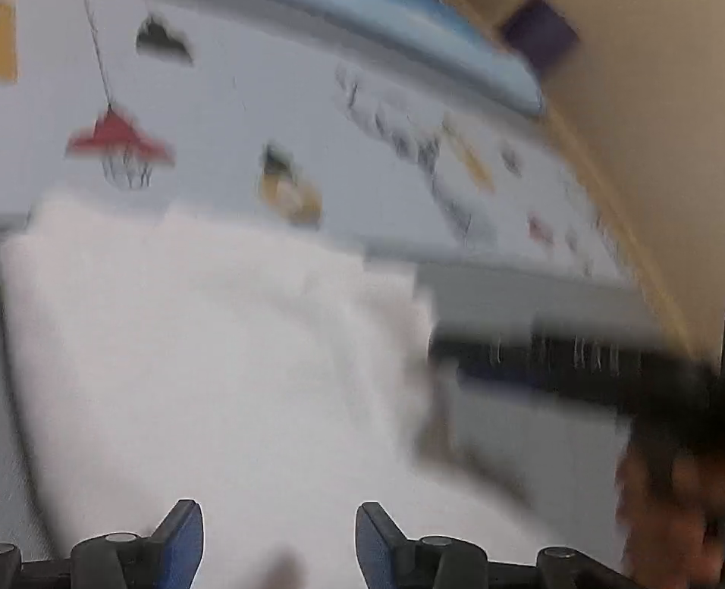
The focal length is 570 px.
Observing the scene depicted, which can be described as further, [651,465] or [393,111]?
[393,111]

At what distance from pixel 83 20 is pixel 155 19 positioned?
84mm

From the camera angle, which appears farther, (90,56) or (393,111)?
(393,111)

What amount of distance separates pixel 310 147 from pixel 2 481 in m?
0.39

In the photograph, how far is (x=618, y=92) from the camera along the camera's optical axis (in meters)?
1.50

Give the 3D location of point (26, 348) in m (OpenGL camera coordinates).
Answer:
(-0.147, -0.020, -0.218)

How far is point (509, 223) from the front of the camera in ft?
2.42

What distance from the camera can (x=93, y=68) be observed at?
0.37m

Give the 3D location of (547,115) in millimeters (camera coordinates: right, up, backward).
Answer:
(455, 440, -1281)

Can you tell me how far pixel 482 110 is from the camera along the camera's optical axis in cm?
99.4

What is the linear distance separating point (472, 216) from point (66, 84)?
0.46m

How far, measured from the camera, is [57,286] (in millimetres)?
241

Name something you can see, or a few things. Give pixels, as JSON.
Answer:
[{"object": "white garment", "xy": [215, 356]}]

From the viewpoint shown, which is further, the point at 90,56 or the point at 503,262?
the point at 503,262

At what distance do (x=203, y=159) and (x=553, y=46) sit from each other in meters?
1.52

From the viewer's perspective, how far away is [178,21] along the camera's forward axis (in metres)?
0.49

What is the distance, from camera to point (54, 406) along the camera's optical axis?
20.8 centimetres

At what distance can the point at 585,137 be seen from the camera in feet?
5.20
